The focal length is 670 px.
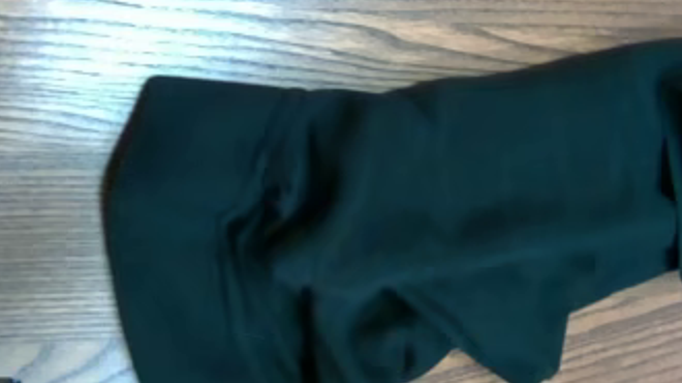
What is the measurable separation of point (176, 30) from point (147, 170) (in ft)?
0.221

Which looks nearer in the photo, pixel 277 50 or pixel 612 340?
pixel 277 50

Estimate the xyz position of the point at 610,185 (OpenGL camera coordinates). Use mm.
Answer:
(159, 4, -419)

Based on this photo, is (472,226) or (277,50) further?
(472,226)

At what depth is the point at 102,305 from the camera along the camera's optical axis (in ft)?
1.026

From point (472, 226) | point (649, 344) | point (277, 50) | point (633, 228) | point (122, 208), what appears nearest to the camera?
point (122, 208)

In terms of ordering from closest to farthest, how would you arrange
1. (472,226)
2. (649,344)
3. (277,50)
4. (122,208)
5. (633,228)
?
(122,208) → (277,50) → (472,226) → (633,228) → (649,344)

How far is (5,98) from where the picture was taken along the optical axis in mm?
279

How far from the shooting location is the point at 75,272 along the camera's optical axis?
0.304 m

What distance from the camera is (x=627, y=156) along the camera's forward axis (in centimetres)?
42.2

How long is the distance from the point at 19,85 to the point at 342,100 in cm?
15.5

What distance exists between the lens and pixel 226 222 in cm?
32.1

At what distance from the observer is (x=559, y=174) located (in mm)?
401

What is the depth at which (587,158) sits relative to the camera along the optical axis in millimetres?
410

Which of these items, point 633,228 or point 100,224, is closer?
point 100,224

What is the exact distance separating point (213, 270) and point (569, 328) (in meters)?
0.246

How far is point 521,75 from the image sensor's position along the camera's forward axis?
392mm

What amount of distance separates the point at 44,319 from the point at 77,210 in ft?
0.177

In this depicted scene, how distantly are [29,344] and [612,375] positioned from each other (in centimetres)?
37.2

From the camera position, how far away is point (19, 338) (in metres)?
0.298

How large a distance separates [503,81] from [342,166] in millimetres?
112

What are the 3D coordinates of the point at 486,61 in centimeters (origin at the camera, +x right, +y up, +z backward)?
(8.0, 7.3, -38.7)

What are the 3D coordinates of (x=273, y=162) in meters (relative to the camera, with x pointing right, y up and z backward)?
(-0.034, 0.014, -0.330)
